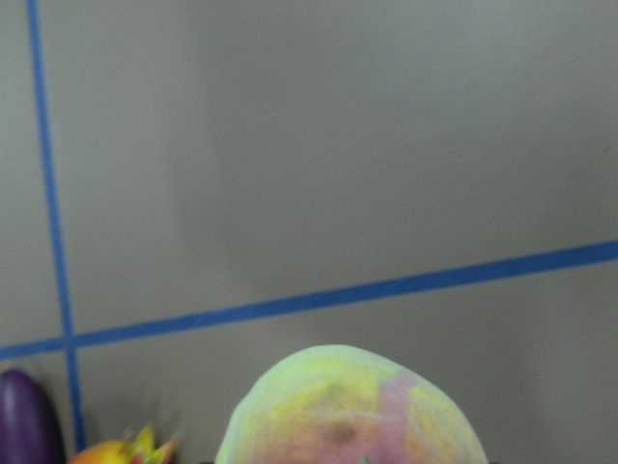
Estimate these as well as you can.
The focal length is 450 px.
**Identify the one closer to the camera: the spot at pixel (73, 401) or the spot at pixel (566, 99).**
the spot at pixel (566, 99)

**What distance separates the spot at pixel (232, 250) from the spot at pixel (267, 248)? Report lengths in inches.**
~1 in

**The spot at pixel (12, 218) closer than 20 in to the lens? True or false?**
true

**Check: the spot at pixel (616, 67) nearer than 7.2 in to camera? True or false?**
false

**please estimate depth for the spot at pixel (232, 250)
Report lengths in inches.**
~11 in

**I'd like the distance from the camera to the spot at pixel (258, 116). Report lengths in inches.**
~11 in

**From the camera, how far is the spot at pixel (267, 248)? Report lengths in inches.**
~11 in

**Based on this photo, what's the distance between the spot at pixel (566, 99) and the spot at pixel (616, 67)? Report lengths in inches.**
~1 in

